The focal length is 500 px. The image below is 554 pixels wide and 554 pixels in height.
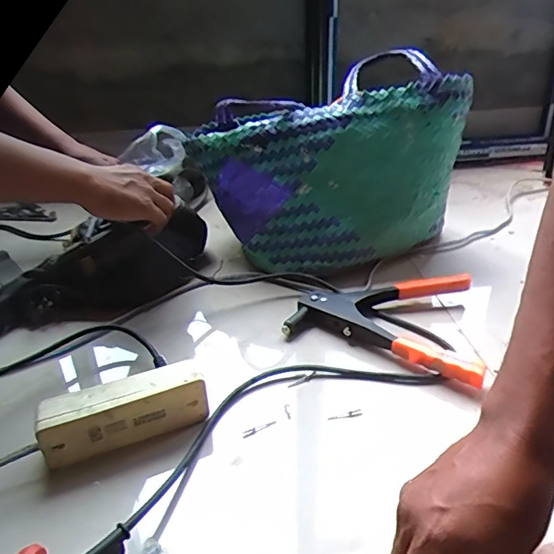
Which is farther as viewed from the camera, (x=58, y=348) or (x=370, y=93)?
(x=370, y=93)

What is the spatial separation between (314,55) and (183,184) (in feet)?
1.311

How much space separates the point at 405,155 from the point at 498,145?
1.944 ft

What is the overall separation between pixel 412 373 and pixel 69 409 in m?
0.362

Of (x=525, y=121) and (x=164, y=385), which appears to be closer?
(x=164, y=385)

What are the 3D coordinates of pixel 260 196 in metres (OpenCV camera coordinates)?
(-0.025, -0.121, 0.749)

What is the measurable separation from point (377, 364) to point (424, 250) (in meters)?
0.309

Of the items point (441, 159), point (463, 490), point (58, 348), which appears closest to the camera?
point (463, 490)

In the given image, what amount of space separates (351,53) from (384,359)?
765 millimetres

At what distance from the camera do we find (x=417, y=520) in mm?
303

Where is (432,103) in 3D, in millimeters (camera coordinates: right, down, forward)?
(227, -252, 728)

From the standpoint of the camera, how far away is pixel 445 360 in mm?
554

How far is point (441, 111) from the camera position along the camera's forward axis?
2.390ft

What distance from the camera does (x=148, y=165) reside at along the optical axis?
38.02 inches

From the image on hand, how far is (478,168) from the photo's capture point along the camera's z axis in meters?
1.178

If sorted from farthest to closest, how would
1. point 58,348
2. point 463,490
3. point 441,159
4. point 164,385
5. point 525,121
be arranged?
point 525,121 > point 441,159 > point 58,348 > point 164,385 > point 463,490

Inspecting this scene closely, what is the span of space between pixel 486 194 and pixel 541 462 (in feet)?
2.734

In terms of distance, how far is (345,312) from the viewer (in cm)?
65.3

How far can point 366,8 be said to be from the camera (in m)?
1.070

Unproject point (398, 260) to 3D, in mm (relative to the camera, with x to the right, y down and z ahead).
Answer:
(192, -26, 793)

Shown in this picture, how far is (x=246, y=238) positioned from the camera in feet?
2.509

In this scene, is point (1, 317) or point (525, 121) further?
point (525, 121)

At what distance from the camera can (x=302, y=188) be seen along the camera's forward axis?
73.6cm
